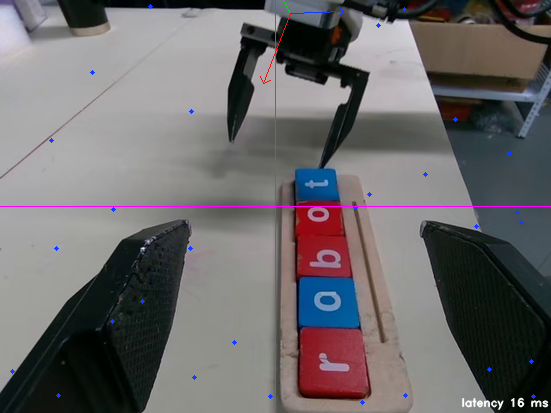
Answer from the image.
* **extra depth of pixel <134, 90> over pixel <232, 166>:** 12.2 cm.
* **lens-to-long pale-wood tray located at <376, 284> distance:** 19.6 cm.
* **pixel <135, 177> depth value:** 28.4 cm.
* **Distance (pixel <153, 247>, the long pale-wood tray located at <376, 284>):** 15.2 cm.
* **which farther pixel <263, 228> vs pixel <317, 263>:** Pixel <263, 228>.
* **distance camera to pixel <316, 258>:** 20.4 cm.
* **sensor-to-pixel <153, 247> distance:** 7.6 cm.
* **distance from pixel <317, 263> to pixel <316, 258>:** 0.4 cm.
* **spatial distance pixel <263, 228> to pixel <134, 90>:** 28.7 cm.
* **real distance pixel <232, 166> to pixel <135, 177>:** 8.0 cm.
